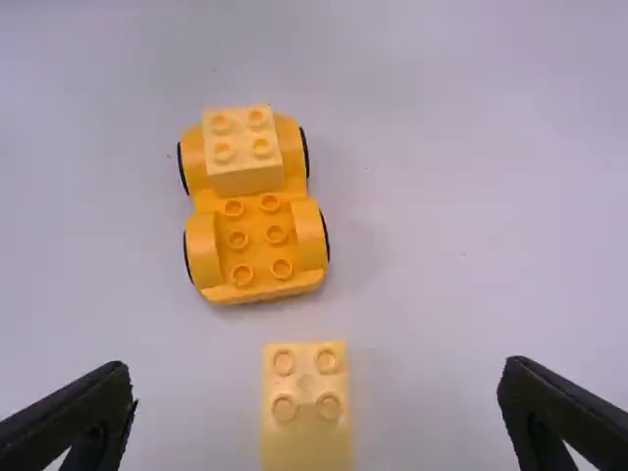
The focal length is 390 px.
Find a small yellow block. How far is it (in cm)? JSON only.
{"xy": [306, 426], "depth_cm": 13.5}
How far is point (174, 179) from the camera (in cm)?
20.2
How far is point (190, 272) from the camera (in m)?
0.157
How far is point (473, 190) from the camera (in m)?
0.207
